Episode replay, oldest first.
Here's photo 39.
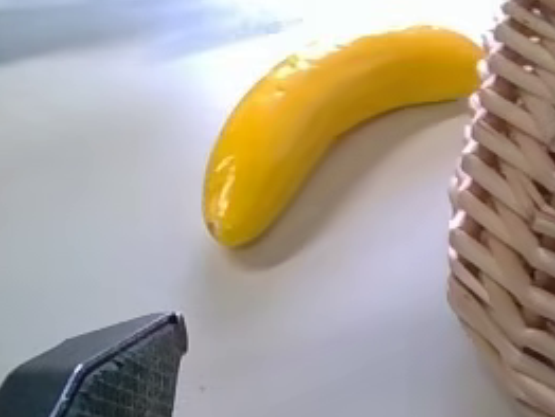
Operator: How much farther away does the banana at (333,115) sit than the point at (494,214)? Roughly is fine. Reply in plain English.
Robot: 0.12 m, approximately.
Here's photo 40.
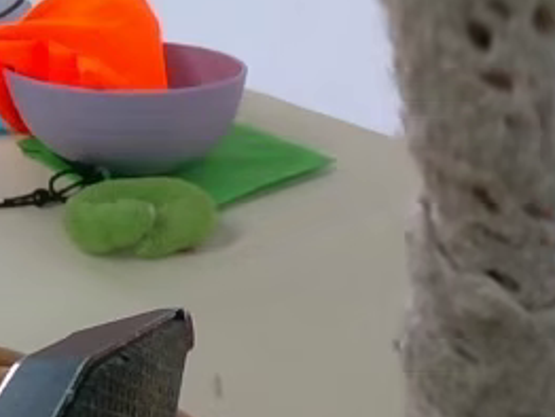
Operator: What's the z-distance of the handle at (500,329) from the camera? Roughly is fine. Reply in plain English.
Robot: Somewhere near 0.06 m.
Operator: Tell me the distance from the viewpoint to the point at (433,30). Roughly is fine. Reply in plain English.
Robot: I'd estimate 0.06 m.
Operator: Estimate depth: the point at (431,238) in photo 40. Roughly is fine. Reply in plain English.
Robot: About 0.07 m from the camera.
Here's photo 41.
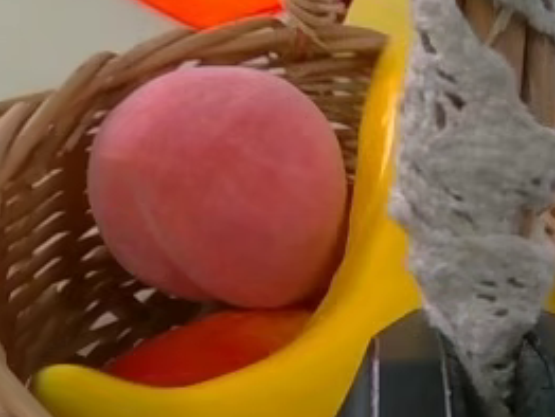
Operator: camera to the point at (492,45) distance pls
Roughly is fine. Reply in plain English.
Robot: I'd estimate 0.08 m.
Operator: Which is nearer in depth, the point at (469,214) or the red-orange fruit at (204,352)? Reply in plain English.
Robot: That's the point at (469,214).
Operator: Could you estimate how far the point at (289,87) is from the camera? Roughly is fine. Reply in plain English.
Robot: It's 0.24 m away.
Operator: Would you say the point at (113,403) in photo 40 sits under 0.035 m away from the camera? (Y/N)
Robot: N
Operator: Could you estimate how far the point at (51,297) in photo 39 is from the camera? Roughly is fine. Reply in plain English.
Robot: It's roughly 0.25 m from the lens.
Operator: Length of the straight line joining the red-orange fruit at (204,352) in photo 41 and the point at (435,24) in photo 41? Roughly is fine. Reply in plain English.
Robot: Best guess: 0.15 m.
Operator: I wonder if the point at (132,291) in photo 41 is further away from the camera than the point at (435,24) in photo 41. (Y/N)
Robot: Y
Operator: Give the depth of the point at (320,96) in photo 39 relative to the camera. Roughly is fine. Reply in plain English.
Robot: 0.29 m from the camera.
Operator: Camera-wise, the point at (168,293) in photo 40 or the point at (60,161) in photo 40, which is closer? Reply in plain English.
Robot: The closer one is the point at (168,293) in photo 40.
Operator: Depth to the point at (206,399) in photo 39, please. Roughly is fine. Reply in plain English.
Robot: I'd say 0.21 m.
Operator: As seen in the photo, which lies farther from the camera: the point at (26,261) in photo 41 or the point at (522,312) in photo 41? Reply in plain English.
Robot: The point at (26,261) in photo 41 is more distant.
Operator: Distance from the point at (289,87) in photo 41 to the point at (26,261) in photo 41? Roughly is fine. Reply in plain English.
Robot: ~0.08 m
